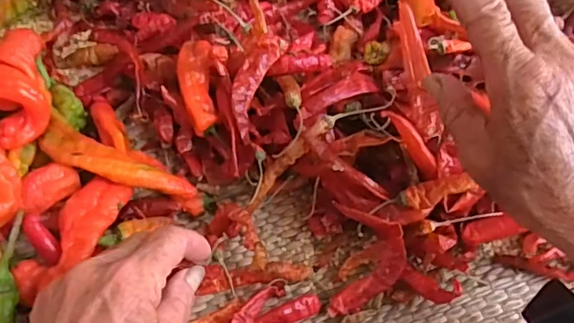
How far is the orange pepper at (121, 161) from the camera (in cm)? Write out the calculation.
Edges: (46, 131), (202, 208)
Real size: about 12.8 cm
Apparent size = sqrt((202 - 46)^2 + (208 - 131)^2) = 174 px
Focal length: about 520 px
Depth = focal length * real size / apparent size = 520 * 12.8 / 174 = 38.3 cm
